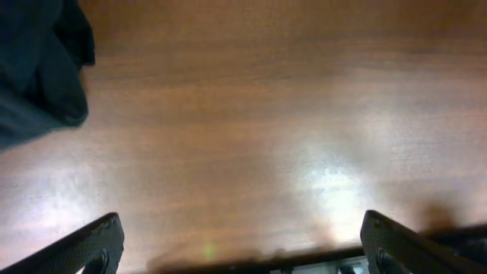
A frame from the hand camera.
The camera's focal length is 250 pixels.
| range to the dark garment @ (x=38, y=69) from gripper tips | 166 mm |
